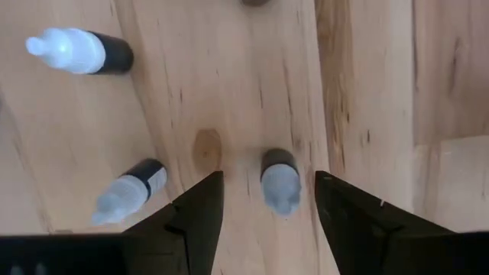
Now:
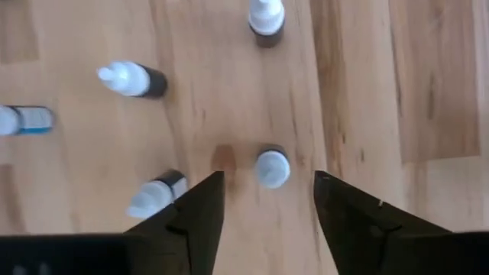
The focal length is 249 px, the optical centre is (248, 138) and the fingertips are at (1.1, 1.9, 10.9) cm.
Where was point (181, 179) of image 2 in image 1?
[159, 171]
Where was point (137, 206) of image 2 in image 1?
[104, 211]
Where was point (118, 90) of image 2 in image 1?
[62, 67]
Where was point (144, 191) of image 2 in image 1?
[112, 191]
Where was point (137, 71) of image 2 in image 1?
[86, 40]
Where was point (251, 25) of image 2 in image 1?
out of view
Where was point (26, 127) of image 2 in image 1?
out of view
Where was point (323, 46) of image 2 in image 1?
[325, 2]
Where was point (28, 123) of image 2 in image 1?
out of view
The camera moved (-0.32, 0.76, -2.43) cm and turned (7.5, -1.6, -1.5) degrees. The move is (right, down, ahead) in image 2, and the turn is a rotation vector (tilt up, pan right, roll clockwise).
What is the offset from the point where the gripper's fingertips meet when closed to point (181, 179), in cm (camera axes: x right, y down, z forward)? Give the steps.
In image 1: (159, 171)
Lens distortion: small
Corrected for the turn = (159, 171) rotated by (-7.5, 1.6, 1.5) degrees = (163, 202)
Parallax in y = 202 - 179 = 23 px
Pixels from centre = 202 - 138 = 64 px
Depth = (focal length * move down - pixels from centre * move ahead) / parallax = (249 * 0.76 - 64 * (-2.43)) / 23 = (189.24 - (-155.52)) / 23 = 344.76 / 23 = 15.0 cm
Right of the camera = (x - centre x) * depth / focal length = (181 - 248) * 15.0 / 249 = -4.0 cm
Down from the camera = (y - centre y) * depth / focal length = (179 - 138) * 15.0 / 249 = 2.5 cm
From the fingertips = (right, down, depth) - fingertips = (-4.0, 2.5, 15.0) - (1.1, 1.9, 10.9) = (-5.1, 0.6, 4.1) cm
Between the fingers? no
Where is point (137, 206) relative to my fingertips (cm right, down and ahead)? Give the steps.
In image 1: (104, 211)
Lens distortion: small
Corrected for the turn = (104, 211) rotated by (-7.5, 1.6, 1.5) degrees = (104, 243)
Parallax in y = 243 - 206 = 37 px
Pixels from centre = 243 - 138 = 105 px
Depth = (focal length * move down - pixels from centre * move ahead) / parallax = (249 * 0.76 - 105 * (-2.43)) / 37 = (189.24 - (-255.15)) / 37 = 444.39 / 37 = 12.0 cm
Right of the camera = (x - centre x) * depth / focal length = (137 - 248) * 12.0 / 249 = -5.3 cm
Down from the camera = (y - centre y) * depth / focal length = (206 - 138) * 12.0 / 249 = 3.3 cm
From the fingertips = (right, down, depth) - fingertips = (-5.3, 3.3, 12.0) - (1.1, 1.9, 10.9) = (-6.4, 1.4, 1.1) cm
Between the fingers? no
